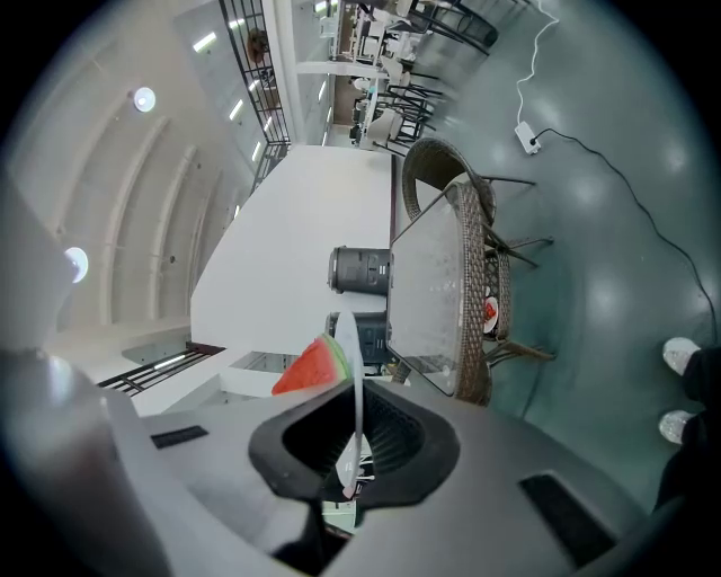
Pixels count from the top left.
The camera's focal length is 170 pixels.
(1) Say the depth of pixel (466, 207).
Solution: Around 0.379m
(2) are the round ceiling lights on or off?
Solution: they're on
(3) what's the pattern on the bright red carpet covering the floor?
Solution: no red carpet, the floor is smooth greenish-grey
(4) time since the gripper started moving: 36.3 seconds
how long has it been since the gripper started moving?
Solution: 36.3 seconds
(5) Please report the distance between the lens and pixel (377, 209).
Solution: Around 2.833m
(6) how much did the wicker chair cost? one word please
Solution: unknown
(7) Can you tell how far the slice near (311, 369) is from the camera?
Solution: Around 0.123m
